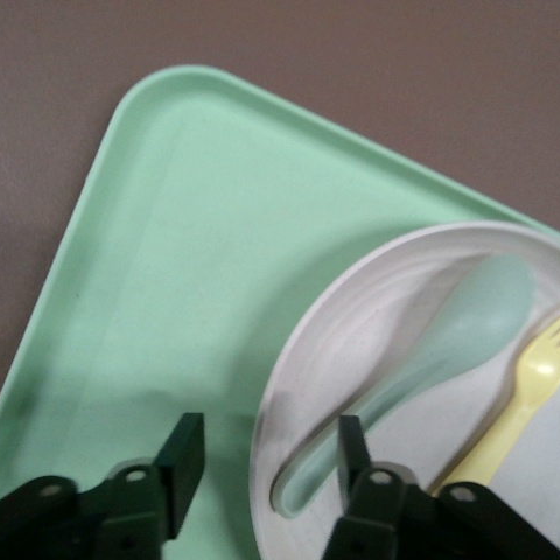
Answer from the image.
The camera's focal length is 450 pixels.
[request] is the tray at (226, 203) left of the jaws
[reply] yes
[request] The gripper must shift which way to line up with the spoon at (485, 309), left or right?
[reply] right
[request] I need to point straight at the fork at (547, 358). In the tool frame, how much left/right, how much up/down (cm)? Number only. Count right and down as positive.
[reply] 12.5, -2.5
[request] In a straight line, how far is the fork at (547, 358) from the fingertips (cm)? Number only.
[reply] 13.5
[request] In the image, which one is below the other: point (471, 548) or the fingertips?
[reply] point (471, 548)
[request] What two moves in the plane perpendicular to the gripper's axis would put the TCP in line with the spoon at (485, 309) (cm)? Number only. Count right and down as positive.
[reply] 8.7, -5.0
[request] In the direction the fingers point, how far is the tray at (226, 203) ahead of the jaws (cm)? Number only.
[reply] 3.2
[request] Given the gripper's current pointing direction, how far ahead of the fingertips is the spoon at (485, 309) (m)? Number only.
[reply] 0.025
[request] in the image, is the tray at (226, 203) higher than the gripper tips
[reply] yes
